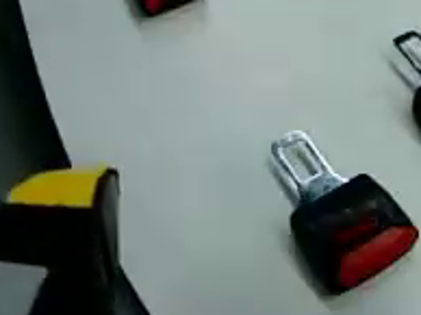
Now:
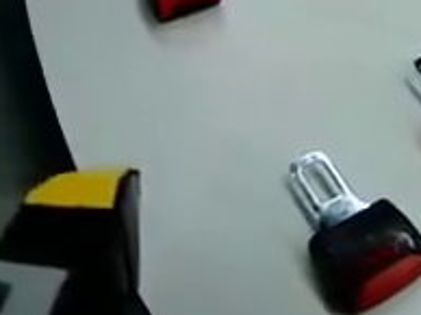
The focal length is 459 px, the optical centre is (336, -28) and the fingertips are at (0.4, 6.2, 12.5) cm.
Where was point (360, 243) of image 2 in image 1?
[340, 217]
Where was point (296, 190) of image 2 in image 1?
[277, 168]
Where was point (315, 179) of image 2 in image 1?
[296, 157]
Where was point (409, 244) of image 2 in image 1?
[388, 217]
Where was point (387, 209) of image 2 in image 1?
[366, 183]
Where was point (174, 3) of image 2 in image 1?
out of view
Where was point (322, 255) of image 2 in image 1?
[303, 231]
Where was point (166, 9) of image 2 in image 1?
[152, 4]
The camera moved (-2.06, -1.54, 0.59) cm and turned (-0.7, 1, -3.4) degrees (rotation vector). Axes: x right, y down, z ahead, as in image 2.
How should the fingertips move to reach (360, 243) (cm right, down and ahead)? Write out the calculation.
In image 1: (340, 217)
Lens distortion: too large to triangulate
Depth ≈ 18.8 cm
Right of the camera ≈ 1.1 cm
Down from the camera ≈ 12.7 cm
From the fingertips = (right, down, depth) - fingertips = (1.1, 12.7, 18.8) - (0.4, 6.2, 12.5) = (0.7, 6.5, 6.3) cm
If I closed now, would that point be between the fingertips? no
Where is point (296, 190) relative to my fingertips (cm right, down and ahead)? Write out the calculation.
In image 1: (277, 168)
Lens distortion: large, but it has little effect on this depth
Corrected for the turn = (277, 168) rotated by (0.7, -1, 3.4) degrees = (258, 158)
Disparity in x = 258 - 296 = -38 px
Pixels from centre = 258 - 336 = -78 px
Depth = (focal length · move right - pixels from centre · move ahead) / disparity = (459 · (-2.06) - (-78) · 0.59) / (-38) = (-945.54 - (-46.02)) / (-38) = -899.52 / (-38) = 23.7 cm
Right of the camera ≈ -2.3 cm
Down from the camera ≈ 12.2 cm
From the fingertips = (right, down, depth) - fingertips = (-2.3, 12.2, 23.7) - (0.4, 6.2, 12.5) = (-2.7, 6.0, 11.2) cm
If I closed now, would that point be between the fingertips? no
